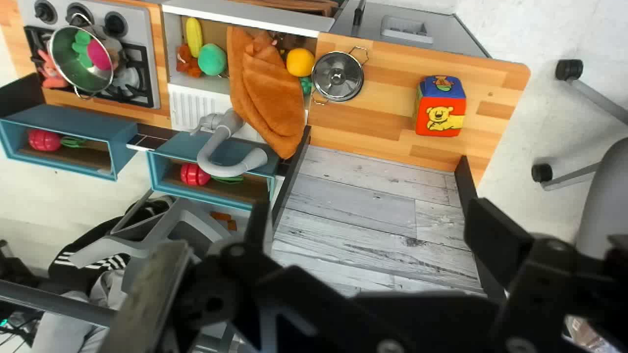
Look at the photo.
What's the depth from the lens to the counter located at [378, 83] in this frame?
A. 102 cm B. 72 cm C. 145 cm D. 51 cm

B.

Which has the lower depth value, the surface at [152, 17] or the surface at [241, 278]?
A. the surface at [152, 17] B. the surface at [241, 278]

B.

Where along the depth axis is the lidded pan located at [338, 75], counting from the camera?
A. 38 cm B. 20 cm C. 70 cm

C.

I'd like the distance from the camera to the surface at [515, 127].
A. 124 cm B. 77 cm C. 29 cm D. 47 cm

A.

